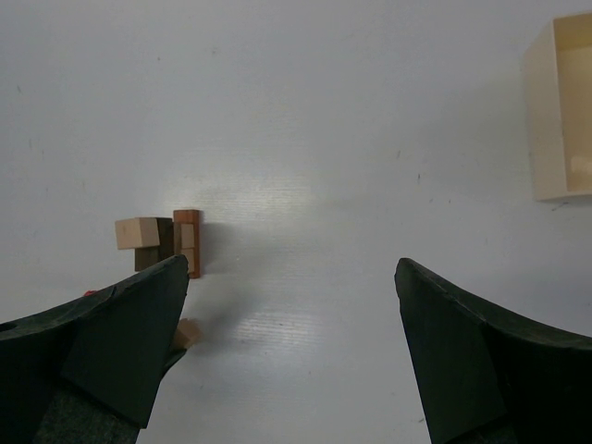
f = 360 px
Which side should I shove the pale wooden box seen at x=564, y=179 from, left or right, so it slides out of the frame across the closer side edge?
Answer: left
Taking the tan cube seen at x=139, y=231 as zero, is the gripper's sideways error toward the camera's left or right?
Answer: right
